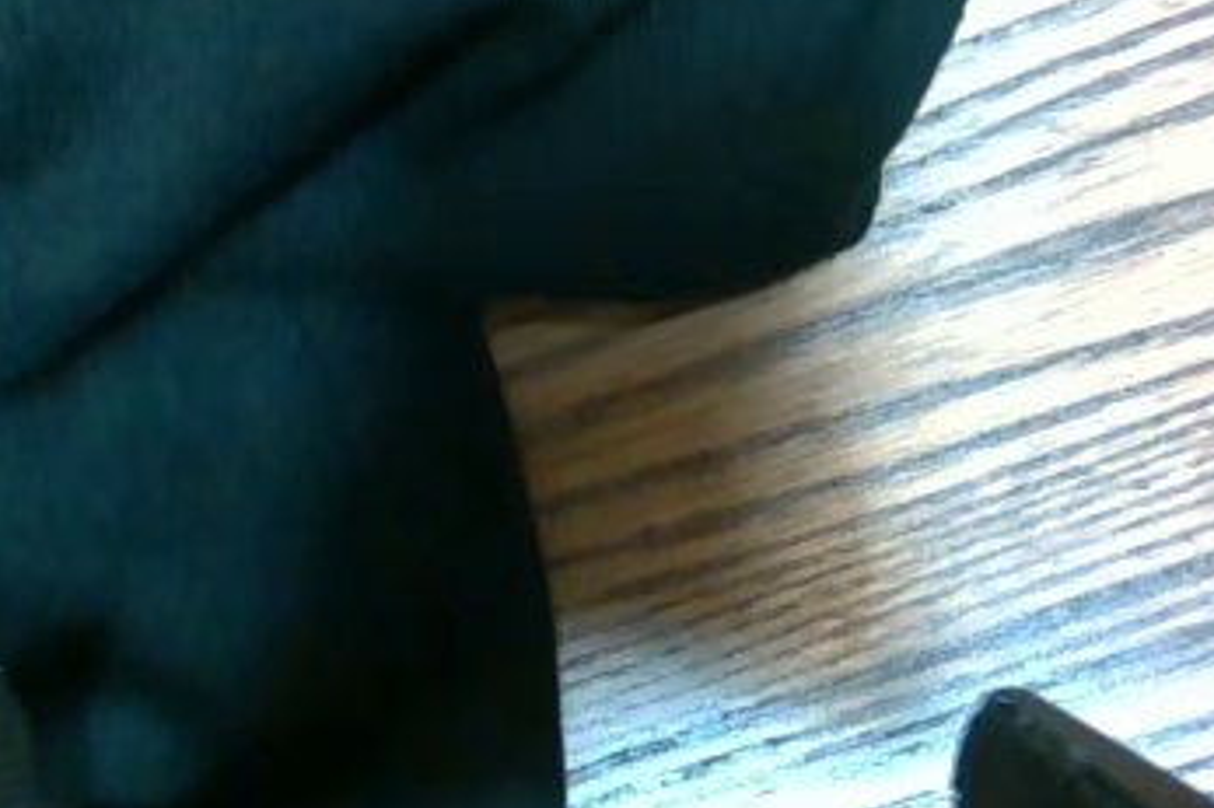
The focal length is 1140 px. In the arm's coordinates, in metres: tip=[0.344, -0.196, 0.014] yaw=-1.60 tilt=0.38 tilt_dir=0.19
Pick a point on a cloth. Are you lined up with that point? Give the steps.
Cloth: at (19, 64)
Where the gripper would land: (508, 649)
Offset right in the image ≈ -0.038 m
Offset up in the image ≈ 0.055 m
Image right, in the arm's axes = (cos(yaw), sin(yaw)) = (cos(-1.60), sin(-1.60)) = (-0.029, -1.000)
Image up, in the arm's axes = (-sin(yaw), cos(yaw)) = (1.000, -0.029)
Move = offset right × image right + offset up × image up = -0.038 × (-0.029, -1.000) + 0.055 × (1.000, -0.029) = (0.056, 0.036) m
Target = tip + move = (0.344, -0.196) + (0.056, 0.036) = (0.400, -0.160) m
Distance to move = √(0.056² + 0.036²) = 0.067 m
Lined up (within 0.02 m)? 0.067 ≥ 0.02, so no
